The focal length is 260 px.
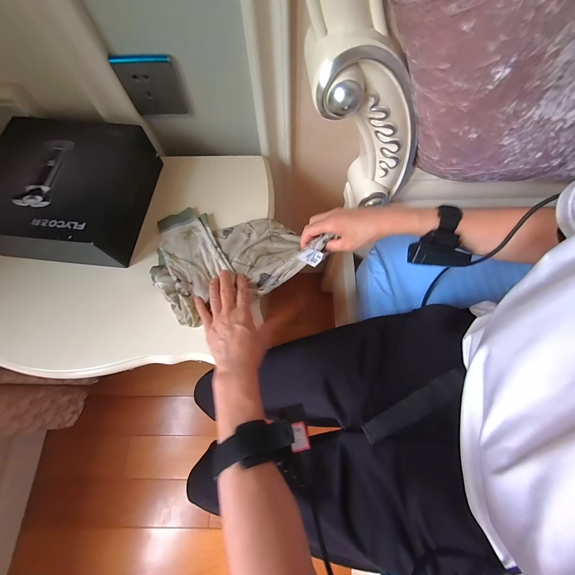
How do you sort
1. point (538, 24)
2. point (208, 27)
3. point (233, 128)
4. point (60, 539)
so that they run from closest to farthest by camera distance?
point (538, 24) → point (208, 27) → point (233, 128) → point (60, 539)

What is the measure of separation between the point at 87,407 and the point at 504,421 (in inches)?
45.75

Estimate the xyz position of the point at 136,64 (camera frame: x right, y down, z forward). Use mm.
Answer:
(-220, -325, 373)

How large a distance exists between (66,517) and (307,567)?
1085 mm

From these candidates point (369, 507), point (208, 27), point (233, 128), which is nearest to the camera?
point (369, 507)

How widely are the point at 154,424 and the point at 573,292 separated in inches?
43.30

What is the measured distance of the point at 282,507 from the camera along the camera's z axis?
20.1 centimetres

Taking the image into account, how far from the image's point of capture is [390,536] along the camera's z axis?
0.312m

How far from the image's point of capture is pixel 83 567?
758 mm

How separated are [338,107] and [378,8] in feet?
0.270

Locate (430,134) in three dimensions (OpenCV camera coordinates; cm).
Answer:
(18.0, -19.2, 32.2)

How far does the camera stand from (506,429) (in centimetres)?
17.9

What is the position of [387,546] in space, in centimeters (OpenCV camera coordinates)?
(12.1, 31.2, 30.8)

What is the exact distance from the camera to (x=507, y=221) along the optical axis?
0.318m

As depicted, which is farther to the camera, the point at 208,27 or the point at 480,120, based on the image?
the point at 208,27

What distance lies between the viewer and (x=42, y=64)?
14.70 inches

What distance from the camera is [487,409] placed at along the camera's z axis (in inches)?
7.73

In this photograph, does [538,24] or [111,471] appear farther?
[111,471]

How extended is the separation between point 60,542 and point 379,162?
4.391 ft

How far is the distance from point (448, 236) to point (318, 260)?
0.566 ft

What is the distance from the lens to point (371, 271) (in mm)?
519

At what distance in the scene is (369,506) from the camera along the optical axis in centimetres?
33.0

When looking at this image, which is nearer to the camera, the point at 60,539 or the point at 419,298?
the point at 419,298
